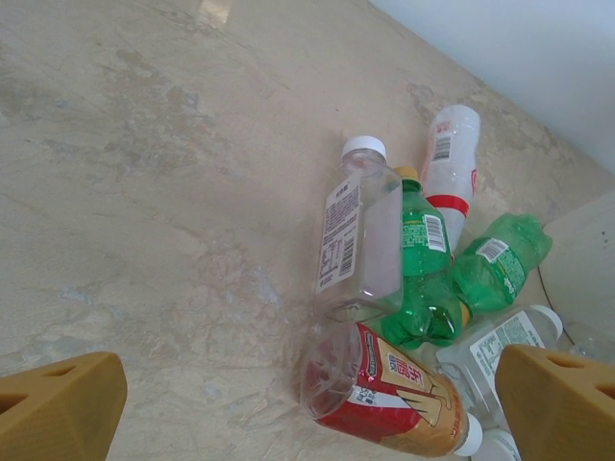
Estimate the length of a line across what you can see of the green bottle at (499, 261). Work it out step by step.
True size ~ 5.8 cm
Opposite edges: (476, 239), (523, 284)
Size in the image = sqrt((523 - 476)**2 + (284 - 239)**2) = 65 px
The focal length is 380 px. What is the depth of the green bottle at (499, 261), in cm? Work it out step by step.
Depth = focal length * true size / size in the image = 380 * 5.8 / 65 = 33.9 cm
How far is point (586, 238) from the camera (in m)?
0.421
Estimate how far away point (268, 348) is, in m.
0.259
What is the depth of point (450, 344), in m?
0.283
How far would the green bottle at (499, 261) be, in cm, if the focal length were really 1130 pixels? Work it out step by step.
Depth = focal length * true size / size in the image = 1130 * 5.8 / 65 = 100.8 cm
